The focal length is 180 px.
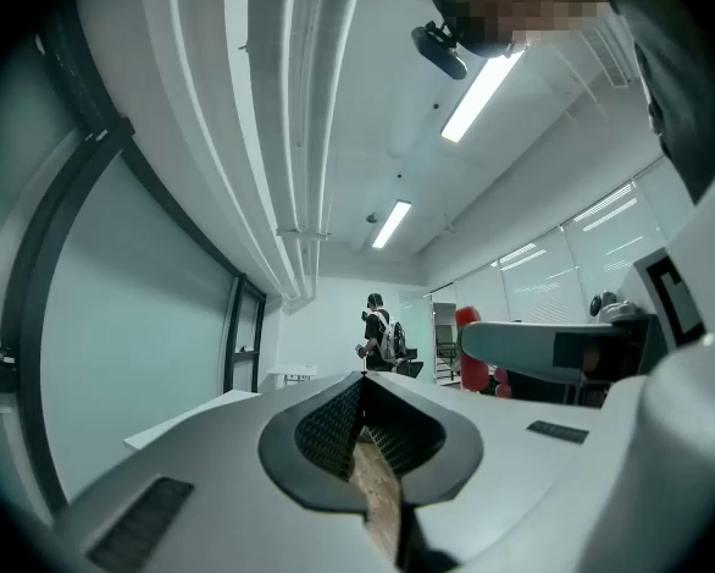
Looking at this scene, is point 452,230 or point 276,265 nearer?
point 276,265

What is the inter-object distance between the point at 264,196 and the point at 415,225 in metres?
3.08

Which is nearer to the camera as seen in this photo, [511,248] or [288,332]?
[511,248]

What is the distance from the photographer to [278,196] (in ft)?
3.37

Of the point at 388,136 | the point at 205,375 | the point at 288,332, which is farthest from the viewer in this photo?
the point at 288,332

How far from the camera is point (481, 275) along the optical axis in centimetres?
288.4

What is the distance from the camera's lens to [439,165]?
2.11 m

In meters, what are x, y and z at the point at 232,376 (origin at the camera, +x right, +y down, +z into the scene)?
(-1.238, 0.898, 1.534)

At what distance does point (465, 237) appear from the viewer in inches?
125.10

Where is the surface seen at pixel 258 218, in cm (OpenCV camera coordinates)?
(-74.7, -50.8, 124.2)

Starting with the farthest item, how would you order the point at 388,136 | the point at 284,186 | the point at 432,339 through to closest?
the point at 432,339 → the point at 388,136 → the point at 284,186

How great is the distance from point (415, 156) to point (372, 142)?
23.99 inches

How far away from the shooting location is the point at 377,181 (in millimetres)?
2437

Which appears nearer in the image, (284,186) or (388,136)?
(284,186)

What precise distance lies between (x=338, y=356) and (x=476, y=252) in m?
3.31

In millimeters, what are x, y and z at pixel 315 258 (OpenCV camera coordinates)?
(-451, -300, 1932)

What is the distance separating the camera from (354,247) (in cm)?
422.3

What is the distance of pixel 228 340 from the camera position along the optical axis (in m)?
1.58

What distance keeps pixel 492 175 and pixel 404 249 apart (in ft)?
8.65

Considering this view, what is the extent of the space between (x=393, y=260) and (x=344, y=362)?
104.07 inches

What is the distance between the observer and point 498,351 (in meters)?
0.09

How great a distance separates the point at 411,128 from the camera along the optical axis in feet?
5.31

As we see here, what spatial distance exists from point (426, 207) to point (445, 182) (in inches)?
24.08
